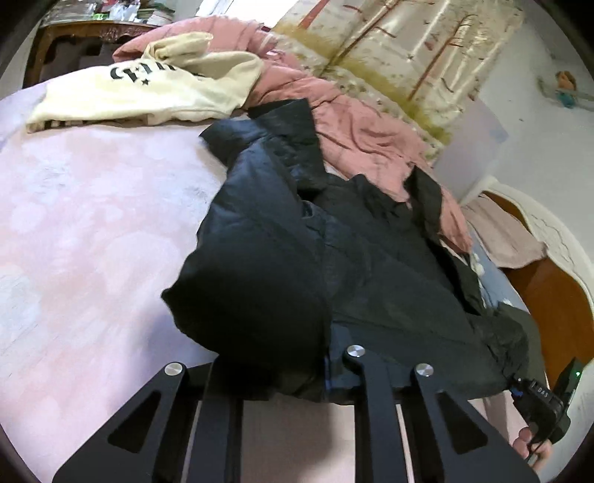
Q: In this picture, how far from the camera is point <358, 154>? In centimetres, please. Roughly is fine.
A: 55 centimetres
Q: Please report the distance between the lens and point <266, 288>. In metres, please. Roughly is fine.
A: 0.08 metres
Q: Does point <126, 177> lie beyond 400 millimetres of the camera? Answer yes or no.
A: no
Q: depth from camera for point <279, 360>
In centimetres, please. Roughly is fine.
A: 8 centimetres
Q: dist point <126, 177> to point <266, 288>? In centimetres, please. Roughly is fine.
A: 21 centimetres
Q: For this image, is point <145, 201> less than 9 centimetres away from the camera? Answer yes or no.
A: no
